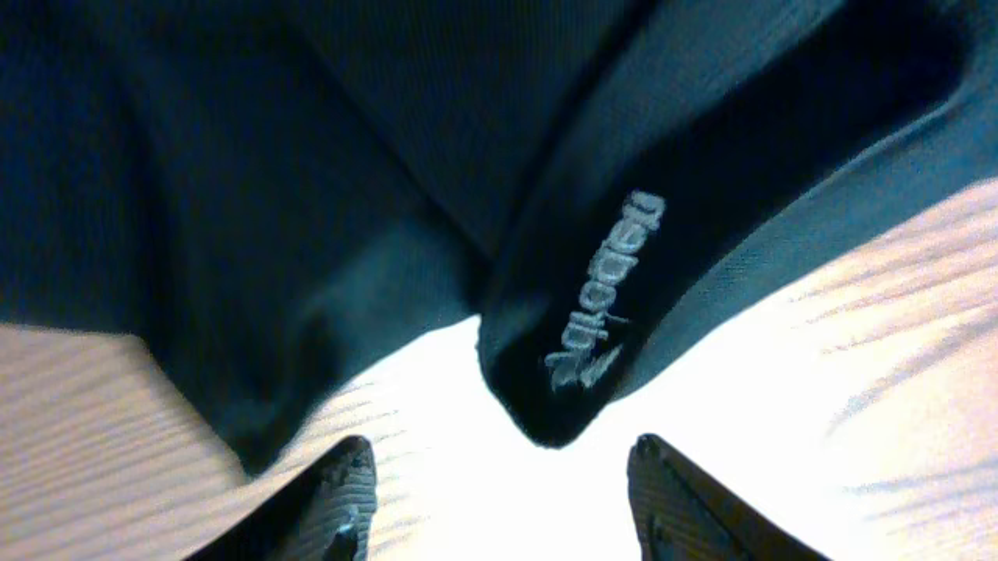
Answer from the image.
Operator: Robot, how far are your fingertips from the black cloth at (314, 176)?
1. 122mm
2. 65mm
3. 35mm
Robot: 2. 65mm
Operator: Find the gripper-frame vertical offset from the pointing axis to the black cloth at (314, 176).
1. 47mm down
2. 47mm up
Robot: 2. 47mm up
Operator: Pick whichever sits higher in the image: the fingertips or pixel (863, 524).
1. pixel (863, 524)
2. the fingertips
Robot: 2. the fingertips
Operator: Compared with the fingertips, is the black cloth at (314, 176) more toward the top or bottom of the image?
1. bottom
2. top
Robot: 2. top
